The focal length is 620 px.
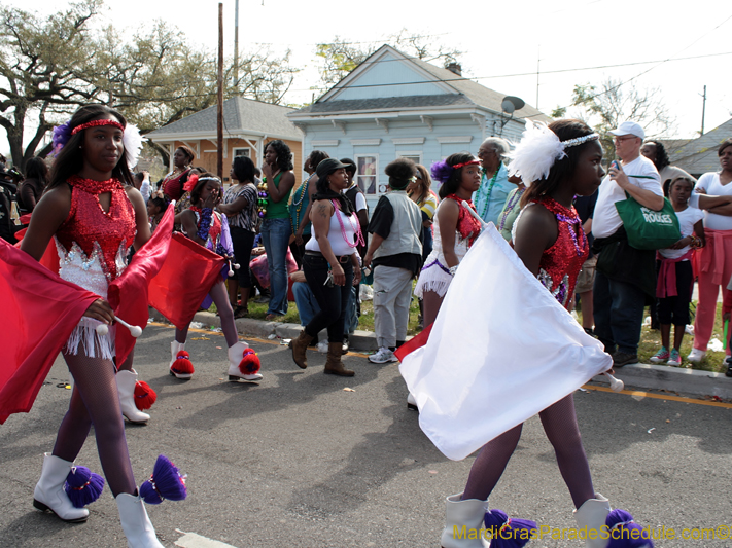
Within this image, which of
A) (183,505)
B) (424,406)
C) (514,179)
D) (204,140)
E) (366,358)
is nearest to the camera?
(424,406)

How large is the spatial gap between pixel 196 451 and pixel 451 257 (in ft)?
7.71

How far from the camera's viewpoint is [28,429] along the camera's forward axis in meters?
4.60

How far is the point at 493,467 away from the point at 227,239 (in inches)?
179

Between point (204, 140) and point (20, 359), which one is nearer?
point (20, 359)

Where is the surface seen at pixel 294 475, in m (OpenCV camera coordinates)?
(-0.44, 1.25, 3.83)

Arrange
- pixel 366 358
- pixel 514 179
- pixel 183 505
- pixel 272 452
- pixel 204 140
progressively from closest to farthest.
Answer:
pixel 183 505 → pixel 272 452 → pixel 514 179 → pixel 366 358 → pixel 204 140

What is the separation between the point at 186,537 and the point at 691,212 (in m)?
5.74

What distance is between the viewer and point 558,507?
341cm

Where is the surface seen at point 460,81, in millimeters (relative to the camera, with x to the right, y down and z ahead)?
(3621, -7359, 23657)

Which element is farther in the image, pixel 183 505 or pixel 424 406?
pixel 183 505

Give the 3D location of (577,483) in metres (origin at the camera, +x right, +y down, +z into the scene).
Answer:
(0.87, 0.87, 2.55)

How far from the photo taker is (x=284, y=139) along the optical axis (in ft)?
94.6

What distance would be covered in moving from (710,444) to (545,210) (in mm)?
2750

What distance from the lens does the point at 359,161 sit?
22.5m

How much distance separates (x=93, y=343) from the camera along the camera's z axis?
2.87 meters

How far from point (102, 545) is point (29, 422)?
216 centimetres

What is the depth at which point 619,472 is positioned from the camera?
12.7 feet

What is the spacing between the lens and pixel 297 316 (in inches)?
331

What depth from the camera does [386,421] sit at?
16.0 ft

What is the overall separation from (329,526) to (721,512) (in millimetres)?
2121

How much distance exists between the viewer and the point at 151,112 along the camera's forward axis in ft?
122

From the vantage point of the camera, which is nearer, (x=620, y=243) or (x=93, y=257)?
(x=93, y=257)
